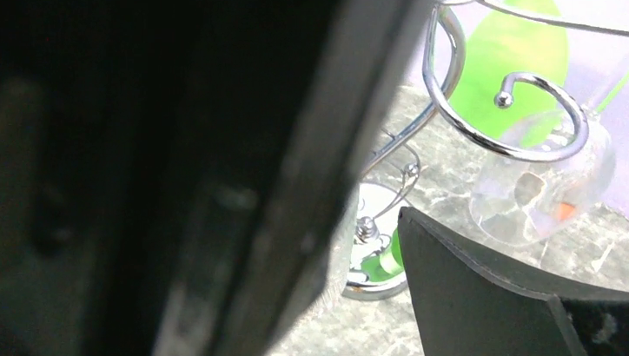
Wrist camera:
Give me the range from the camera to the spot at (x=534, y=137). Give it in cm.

24.1 cm

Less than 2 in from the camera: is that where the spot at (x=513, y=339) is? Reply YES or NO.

NO

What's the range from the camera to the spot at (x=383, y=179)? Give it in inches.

20.1 in

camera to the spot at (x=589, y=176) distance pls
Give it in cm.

23.1 cm

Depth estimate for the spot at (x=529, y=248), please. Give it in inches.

18.2 in

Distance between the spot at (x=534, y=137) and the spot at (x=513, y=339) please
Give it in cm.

20.6 cm

